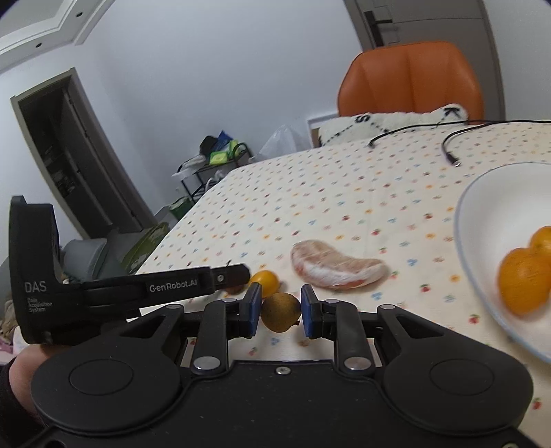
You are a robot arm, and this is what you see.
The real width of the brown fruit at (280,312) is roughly 2.1 cm.
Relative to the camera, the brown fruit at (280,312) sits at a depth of 12.0 cm.
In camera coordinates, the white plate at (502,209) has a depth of 16.2 cm.
